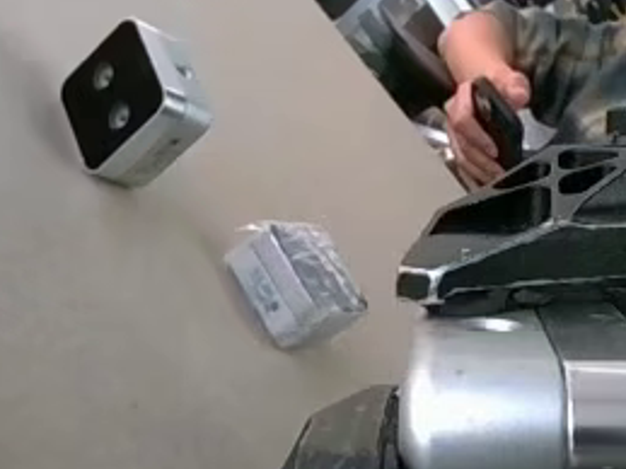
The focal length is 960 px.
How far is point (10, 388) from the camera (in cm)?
22.7
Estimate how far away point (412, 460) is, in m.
0.077
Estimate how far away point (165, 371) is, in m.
0.280
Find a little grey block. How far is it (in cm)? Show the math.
Location: (293, 284)
Edge pixels: (262, 220), (324, 338)
Size in pixels = √((324 - 262)² + (338 - 220)²) = 133 px
Physical size ≈ 4.7 cm
Depth = focal length · physical size / size in pixels = 960 · 4.7 / 133 = 33.9 cm
